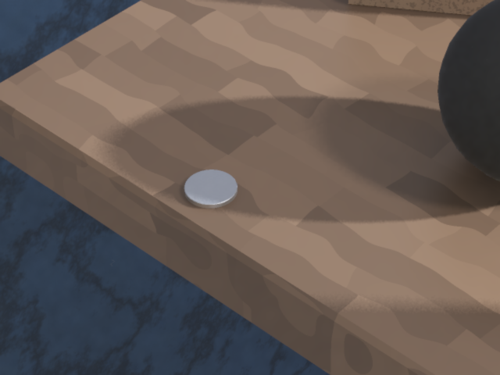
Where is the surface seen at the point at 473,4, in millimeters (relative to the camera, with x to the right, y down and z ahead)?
(89, -73, 579)

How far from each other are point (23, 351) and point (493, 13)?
70.2 cm

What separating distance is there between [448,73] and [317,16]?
114mm

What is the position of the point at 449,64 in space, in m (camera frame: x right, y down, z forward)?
(0.066, -0.041, 0.483)

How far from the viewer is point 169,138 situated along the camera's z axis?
528 mm

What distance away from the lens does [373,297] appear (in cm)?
46.7

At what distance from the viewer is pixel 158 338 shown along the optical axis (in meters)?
1.25

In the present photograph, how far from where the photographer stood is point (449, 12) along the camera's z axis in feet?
1.92

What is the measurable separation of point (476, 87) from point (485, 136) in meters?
0.02

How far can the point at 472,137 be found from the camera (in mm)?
477

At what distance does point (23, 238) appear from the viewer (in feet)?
3.43

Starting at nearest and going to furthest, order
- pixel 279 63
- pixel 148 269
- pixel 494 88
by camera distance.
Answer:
pixel 494 88, pixel 279 63, pixel 148 269

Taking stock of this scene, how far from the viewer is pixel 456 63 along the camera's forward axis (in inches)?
18.85

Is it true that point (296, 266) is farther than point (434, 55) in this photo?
No

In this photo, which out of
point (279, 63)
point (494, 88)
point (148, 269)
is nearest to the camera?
point (494, 88)

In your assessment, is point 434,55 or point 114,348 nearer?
point 434,55

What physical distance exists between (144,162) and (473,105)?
0.12 metres

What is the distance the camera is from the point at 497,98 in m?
0.47

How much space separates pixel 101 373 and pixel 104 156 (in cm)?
70.4

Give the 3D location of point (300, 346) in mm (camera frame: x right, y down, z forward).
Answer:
(17, 53, 483)

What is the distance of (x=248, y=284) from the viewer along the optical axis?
487mm

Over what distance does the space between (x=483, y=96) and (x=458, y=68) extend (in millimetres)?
15

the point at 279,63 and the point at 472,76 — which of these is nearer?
the point at 472,76
